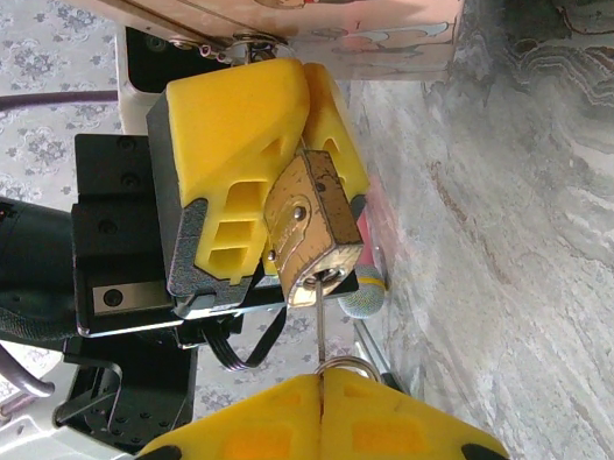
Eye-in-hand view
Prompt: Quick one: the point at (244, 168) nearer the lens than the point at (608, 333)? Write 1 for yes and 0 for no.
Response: 1

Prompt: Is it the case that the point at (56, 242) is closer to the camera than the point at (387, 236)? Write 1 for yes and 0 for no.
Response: 1

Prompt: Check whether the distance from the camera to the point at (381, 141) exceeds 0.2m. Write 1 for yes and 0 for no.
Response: 1

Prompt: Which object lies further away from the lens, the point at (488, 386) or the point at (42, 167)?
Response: point at (42, 167)

